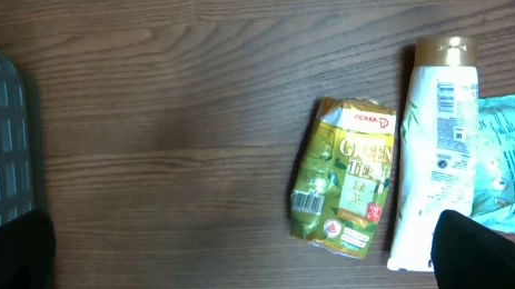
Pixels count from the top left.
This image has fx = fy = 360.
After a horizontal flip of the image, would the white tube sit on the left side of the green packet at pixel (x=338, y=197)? yes
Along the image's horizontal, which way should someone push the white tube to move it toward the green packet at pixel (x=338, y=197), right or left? left
